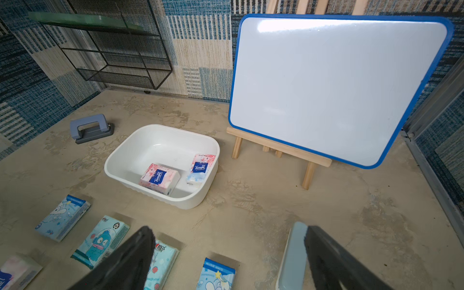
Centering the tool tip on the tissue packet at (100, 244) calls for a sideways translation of 23 cm to the left.
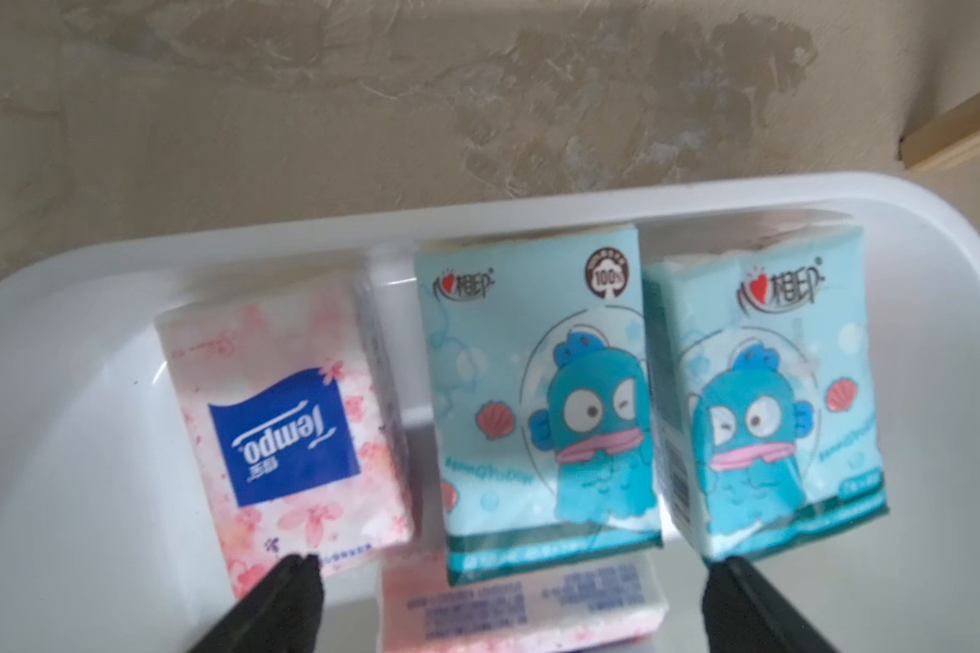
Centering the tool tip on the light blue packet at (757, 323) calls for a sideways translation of 5 cm to the right.
